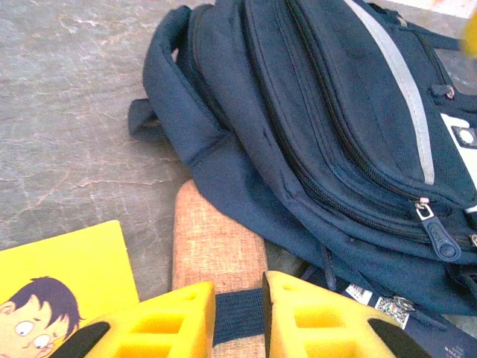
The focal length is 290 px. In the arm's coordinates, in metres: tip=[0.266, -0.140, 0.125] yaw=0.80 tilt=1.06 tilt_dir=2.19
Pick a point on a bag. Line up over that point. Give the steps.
Bag: pixel (317, 118)
Going straight down, the gripper lands at: (186, 329)
Error right in the picture ~ 0.057 m
Error up in the picture ~ 0.109 m
Picture right, in the arm's axes = (cos(yaw), sin(yaw)) = (cos(0.80), sin(0.80)) = (0.697, 0.717)
Picture up, in the arm's axes = (-sin(yaw), cos(yaw)) = (-0.717, 0.697)
Move = error right * picture right + error up * picture up = 0.057 * (0.697, 0.717) + 0.109 * (-0.717, 0.697) = (-0.038, 0.117) m
New position = tip + move = (0.266, -0.140) + (-0.038, 0.117) = (0.228, -0.023) m
Distance to move = sqrt((-0.038)**2 + 0.117**2) = 0.123 m
Lined up already (within 0.02 m)? 0.123 >= 0.02, so no
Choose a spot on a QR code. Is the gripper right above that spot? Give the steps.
QR code: pixel (393, 309)
Going straight down, the gripper lands at: (186, 329)
Error right in the picture ~ 0.154 m
Error up in the picture ~ 0.016 m
Picture right, in the arm's axes = (cos(yaw), sin(yaw)) = (cos(0.80), sin(0.80)) = (0.697, 0.717)
Picture up, in the arm's axes = (-sin(yaw), cos(yaw)) = (-0.717, 0.697)
Move = error right * picture right + error up * picture up = 0.154 * (0.697, 0.717) + 0.016 * (-0.717, 0.697) = (0.096, 0.122) m
New position = tip + move = (0.266, -0.140) + (0.096, 0.122) = (0.362, -0.018) m
Distance to move = sqrt(0.096**2 + 0.122**2) = 0.155 m
Lined up (within 0.02 m)? 0.155 >= 0.02, so no
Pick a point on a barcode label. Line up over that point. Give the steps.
Barcode label: pixel (361, 294)
Going straight down, the gripper lands at: (186, 329)
Error right in the picture ~ 0.130 m
Error up in the picture ~ 0.026 m
Picture right, in the arm's axes = (cos(yaw), sin(yaw)) = (cos(0.80), sin(0.80)) = (0.697, 0.717)
Picture up, in the arm's axes = (-sin(yaw), cos(yaw)) = (-0.717, 0.697)
Move = error right * picture right + error up * picture up = 0.130 * (0.697, 0.717) + 0.026 * (-0.717, 0.697) = (0.072, 0.111) m
New position = tip + move = (0.266, -0.140) + (0.072, 0.111) = (0.338, -0.029) m
Distance to move = sqrt(0.072**2 + 0.111**2) = 0.132 m
Lined up already (within 0.02 m)? 0.132 >= 0.02, so no
